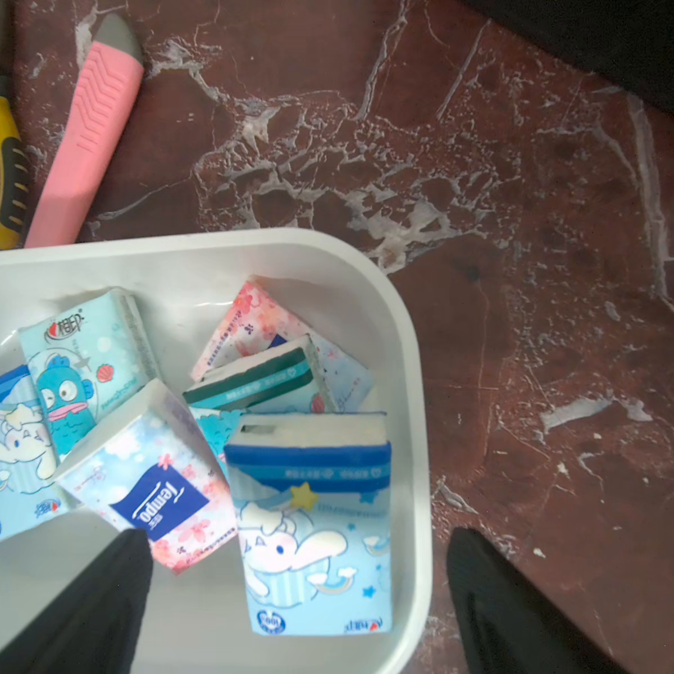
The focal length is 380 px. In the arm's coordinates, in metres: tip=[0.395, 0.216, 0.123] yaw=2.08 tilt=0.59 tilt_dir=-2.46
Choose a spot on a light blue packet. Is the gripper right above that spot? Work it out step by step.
Light blue packet: pixel (309, 526)
Where the gripper would land: (307, 514)
Error right in the image ≈ 0.000 m
Error up in the image ≈ -0.004 m
Image right, in the arm's axes = (cos(yaw), sin(yaw)) = (cos(2.08), sin(2.08)) = (-0.487, 0.873)
Image up, in the arm's axes = (-sin(yaw), cos(yaw)) = (-0.873, -0.487)
Move = error right × image right + error up × image up = 0.000 × (-0.487, 0.873) + (-0.004) × (-0.873, -0.487) = (0.003, 0.002) m
Target = tip + move = (0.395, 0.216) + (0.003, 0.002) = (0.398, 0.218) m
Length of the move = √(0.003² + 0.002²) = 0.004 m
Lined up (within 0.02 m)? 0.004 < 0.02, so yes
